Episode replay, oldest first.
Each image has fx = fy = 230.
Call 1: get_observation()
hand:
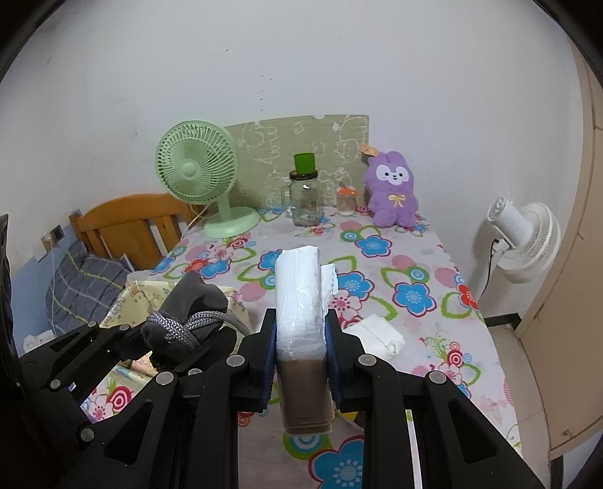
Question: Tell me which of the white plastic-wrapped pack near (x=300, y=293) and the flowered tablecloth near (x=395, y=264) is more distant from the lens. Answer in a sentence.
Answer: For the white plastic-wrapped pack near (x=300, y=293) versus the flowered tablecloth near (x=395, y=264), the deeper object is the flowered tablecloth.

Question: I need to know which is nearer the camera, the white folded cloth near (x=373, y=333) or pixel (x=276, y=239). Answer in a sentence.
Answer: Of the two, the white folded cloth near (x=373, y=333) and pixel (x=276, y=239), the one nearest the camera is the white folded cloth near (x=373, y=333).

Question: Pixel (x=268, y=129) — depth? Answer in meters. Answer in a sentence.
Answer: The distance between the camera and pixel (x=268, y=129) comes out to 0.596 m.

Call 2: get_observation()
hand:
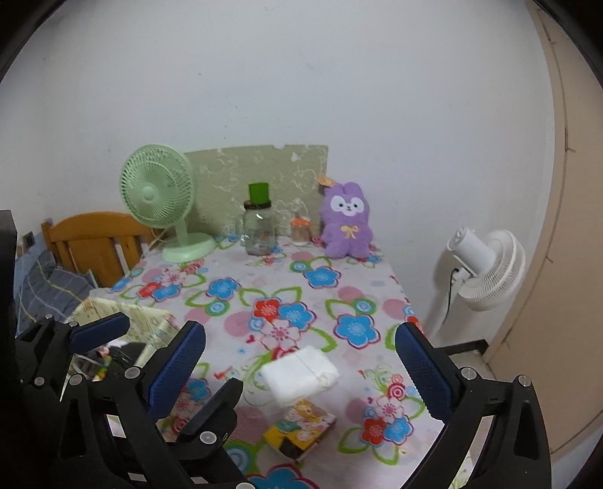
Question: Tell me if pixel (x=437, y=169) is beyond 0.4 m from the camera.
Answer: Yes

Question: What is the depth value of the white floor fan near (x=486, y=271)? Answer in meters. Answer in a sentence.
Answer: Along the camera's viewing axis, the white floor fan near (x=486, y=271) is 0.541 m out.

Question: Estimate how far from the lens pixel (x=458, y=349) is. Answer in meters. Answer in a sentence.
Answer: Pixel (x=458, y=349) is at a depth of 1.032 m.

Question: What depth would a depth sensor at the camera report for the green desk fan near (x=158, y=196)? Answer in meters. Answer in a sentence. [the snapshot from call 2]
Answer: The green desk fan near (x=158, y=196) has a depth from the camera of 0.446 m.

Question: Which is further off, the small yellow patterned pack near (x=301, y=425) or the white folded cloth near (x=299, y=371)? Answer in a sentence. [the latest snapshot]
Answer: Of the small yellow patterned pack near (x=301, y=425) and the white folded cloth near (x=299, y=371), the one with the larger depth is the white folded cloth.

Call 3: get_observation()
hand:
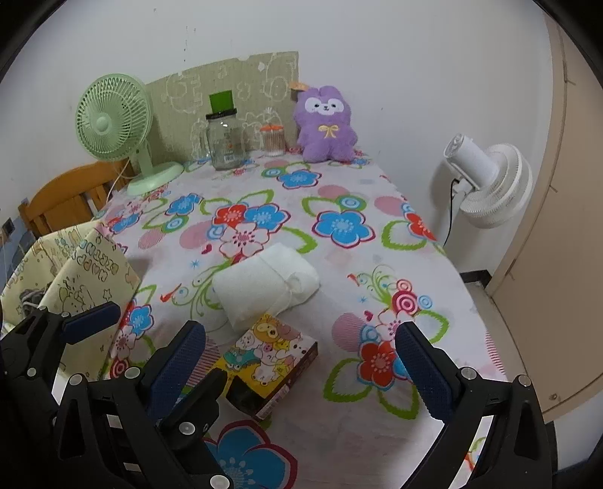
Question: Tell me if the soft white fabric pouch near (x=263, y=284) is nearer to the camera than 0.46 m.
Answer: Yes

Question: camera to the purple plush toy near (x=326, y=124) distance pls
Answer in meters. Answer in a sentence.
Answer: The depth at the purple plush toy near (x=326, y=124) is 0.446 m.

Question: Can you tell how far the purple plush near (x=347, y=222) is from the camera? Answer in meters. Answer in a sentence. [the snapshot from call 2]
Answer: The camera is separated from the purple plush near (x=347, y=222) by 0.580 m.

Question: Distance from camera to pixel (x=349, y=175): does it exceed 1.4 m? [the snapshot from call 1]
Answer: No

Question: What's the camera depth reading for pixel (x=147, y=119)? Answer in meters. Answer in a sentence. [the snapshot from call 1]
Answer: From the lens, pixel (x=147, y=119) is about 0.573 m away.

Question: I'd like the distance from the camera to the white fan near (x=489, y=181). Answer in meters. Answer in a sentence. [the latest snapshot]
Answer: The z-distance from the camera to the white fan near (x=489, y=181) is 0.445 m.

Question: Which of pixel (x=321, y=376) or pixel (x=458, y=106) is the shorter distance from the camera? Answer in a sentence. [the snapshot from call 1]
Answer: Comparing how far pixel (x=321, y=376) and pixel (x=458, y=106) are from the camera, the nearer is pixel (x=321, y=376).

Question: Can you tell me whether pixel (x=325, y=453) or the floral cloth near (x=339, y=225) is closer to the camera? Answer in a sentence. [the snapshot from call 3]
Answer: Weighing pixel (x=325, y=453) against the floral cloth near (x=339, y=225) for camera distance, the nearer is pixel (x=325, y=453).

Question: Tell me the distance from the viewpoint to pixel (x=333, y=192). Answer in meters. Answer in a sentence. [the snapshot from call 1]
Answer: The z-distance from the camera to pixel (x=333, y=192) is 0.688 m.

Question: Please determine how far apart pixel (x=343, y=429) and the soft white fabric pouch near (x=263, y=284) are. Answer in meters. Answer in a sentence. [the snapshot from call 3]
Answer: The actual distance between pixel (x=343, y=429) and the soft white fabric pouch near (x=263, y=284) is close to 0.135 m.

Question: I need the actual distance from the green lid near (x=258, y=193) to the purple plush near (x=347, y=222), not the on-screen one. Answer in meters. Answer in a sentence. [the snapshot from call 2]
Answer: The distance from the green lid near (x=258, y=193) to the purple plush near (x=347, y=222) is 0.232 m.

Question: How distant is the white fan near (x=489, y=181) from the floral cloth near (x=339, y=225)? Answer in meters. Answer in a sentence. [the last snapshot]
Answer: Measured point to point, the floral cloth near (x=339, y=225) and the white fan near (x=489, y=181) are 0.514 m apart.

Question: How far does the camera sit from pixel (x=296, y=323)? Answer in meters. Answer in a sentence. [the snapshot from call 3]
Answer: The depth of pixel (x=296, y=323) is 0.196 m.

